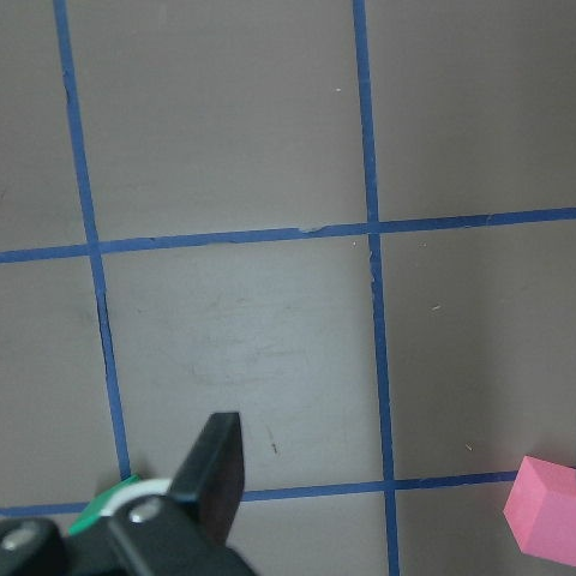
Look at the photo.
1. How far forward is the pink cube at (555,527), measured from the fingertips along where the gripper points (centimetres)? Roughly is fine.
Close to 26 cm.
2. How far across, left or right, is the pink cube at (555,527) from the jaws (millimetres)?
Estimate: 133 mm to the right.
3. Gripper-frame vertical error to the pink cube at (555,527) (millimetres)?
Shift 216 mm down.
